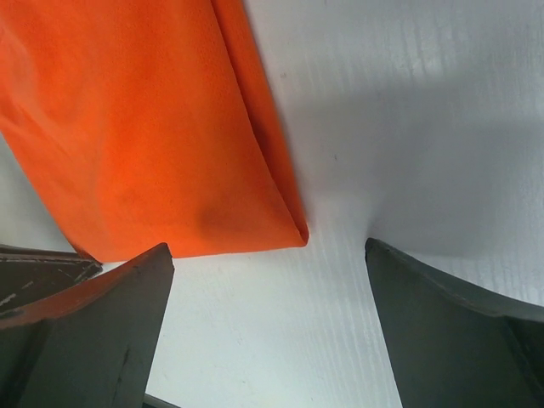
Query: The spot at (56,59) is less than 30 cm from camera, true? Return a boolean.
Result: True
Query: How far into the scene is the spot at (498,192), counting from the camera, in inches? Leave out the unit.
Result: 4.6
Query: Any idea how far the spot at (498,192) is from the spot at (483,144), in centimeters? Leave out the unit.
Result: 1.8
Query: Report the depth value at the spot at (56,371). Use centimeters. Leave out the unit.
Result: 6.8
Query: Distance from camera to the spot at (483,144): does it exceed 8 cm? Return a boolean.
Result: True
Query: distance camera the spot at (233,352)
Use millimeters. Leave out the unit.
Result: 245
